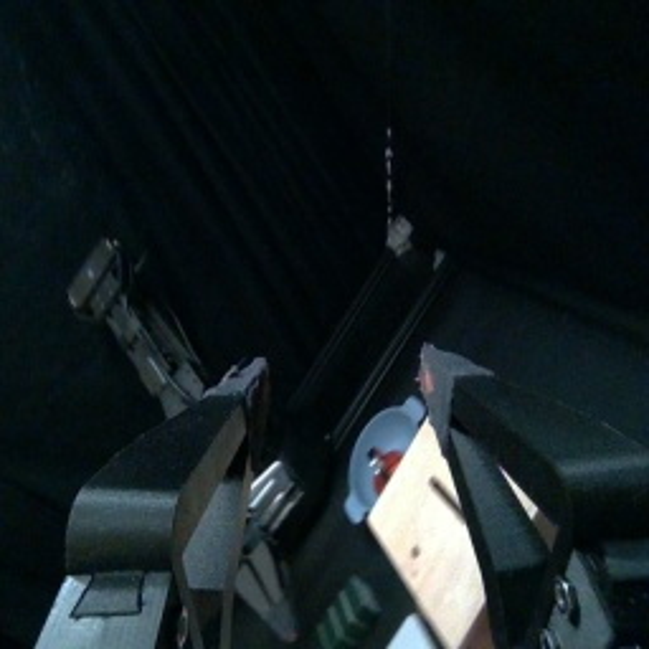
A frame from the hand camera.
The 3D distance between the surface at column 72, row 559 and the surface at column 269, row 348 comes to 74.3 centimetres.
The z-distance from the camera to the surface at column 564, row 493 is 7.1 centimetres.
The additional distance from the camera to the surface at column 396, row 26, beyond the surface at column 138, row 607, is 40.1 centimetres.
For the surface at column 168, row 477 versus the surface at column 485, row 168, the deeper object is the surface at column 485, row 168.
